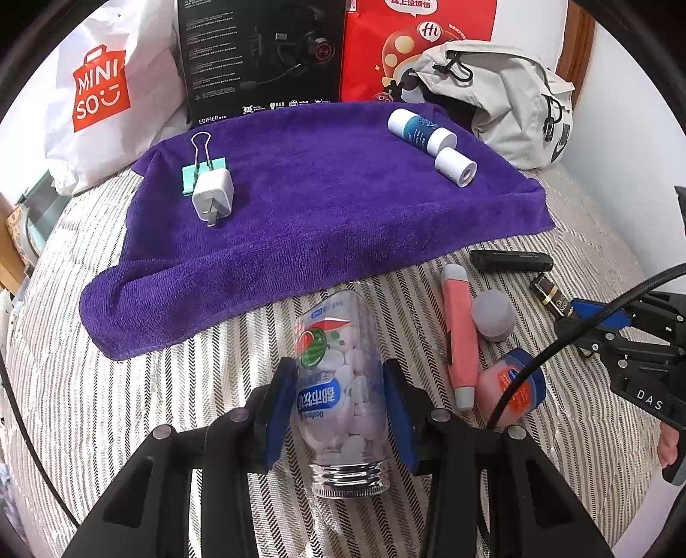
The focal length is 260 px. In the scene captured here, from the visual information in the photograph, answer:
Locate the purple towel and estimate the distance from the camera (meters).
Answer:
(322, 214), 0.179 meters

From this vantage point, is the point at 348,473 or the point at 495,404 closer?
the point at 348,473

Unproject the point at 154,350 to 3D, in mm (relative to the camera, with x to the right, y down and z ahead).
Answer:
(-107, 31, 123)

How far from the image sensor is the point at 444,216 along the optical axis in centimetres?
14.5

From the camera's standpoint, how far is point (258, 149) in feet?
0.756

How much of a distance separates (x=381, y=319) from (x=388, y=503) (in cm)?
9.6

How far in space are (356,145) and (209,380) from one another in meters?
0.251

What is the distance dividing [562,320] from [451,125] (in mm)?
248

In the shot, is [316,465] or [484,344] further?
[484,344]

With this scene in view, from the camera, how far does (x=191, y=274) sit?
0.110 metres

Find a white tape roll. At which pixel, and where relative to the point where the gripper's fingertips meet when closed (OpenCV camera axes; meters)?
[455,168], offset (0.103, -0.149, 0.066)

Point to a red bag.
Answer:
[420,43]

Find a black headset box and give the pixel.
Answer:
[261,56]

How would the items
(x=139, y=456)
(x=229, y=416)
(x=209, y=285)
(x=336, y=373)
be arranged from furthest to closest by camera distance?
(x=209, y=285)
(x=336, y=373)
(x=229, y=416)
(x=139, y=456)

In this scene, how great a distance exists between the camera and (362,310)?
0.363 ft

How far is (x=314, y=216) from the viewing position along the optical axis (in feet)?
0.582

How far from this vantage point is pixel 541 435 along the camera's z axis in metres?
0.104

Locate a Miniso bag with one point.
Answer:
(99, 94)

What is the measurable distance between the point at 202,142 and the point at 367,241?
8.50 inches

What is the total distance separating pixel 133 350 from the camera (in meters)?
0.115

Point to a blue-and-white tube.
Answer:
(418, 128)

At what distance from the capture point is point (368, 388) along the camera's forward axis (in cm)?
9.5

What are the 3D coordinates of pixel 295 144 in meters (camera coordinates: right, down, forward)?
(-0.046, -0.159, 0.238)
